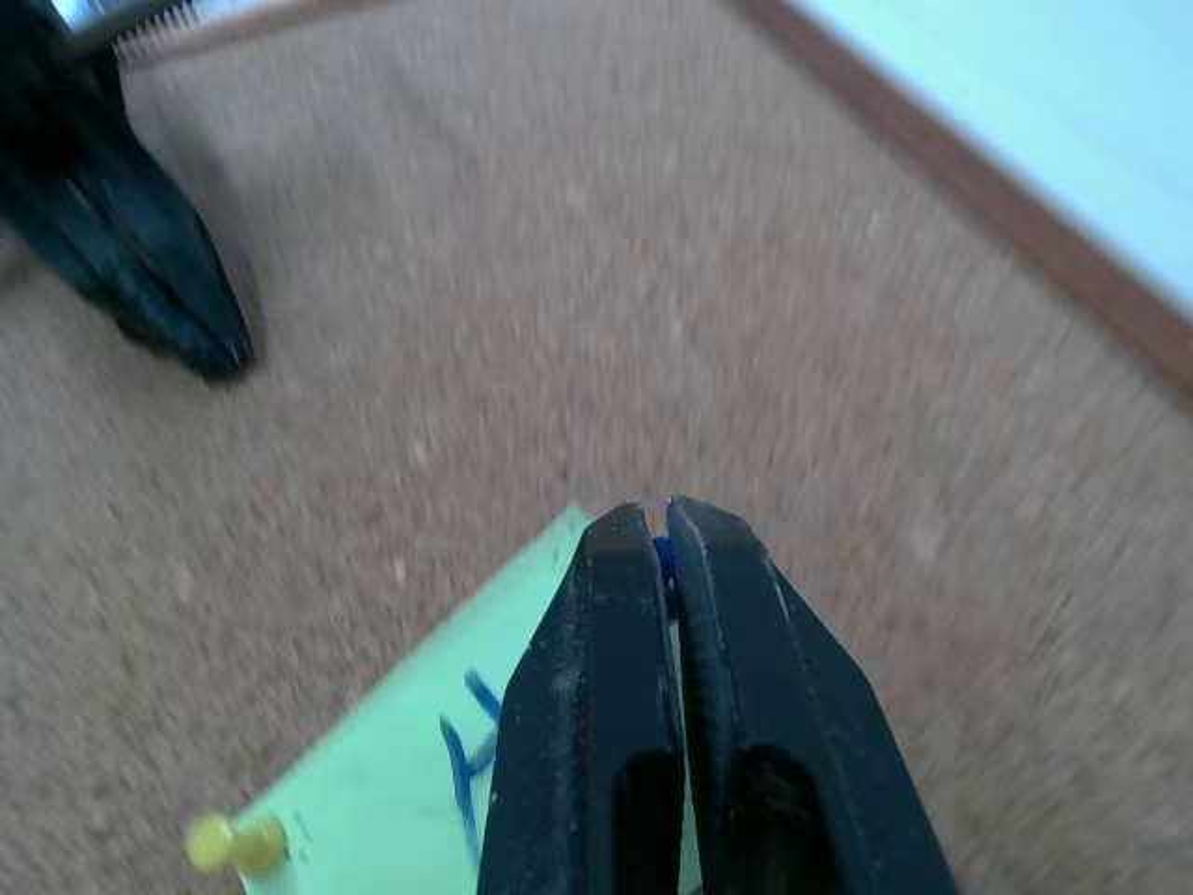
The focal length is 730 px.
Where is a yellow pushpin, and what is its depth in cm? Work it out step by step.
Position in the image: (254, 849)
Opposite edges: (186, 843), (283, 847)
Apparent size = sqrt((283 - 186)^2 + (847 - 843)^2) = 97 px
Real size ≈ 1.4 cm
Depth = focal length * real size / apparent size = 730 * 1.4 / 97 = 10.5 cm
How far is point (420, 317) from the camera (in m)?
0.170
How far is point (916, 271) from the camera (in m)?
0.170
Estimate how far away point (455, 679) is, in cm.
12.1
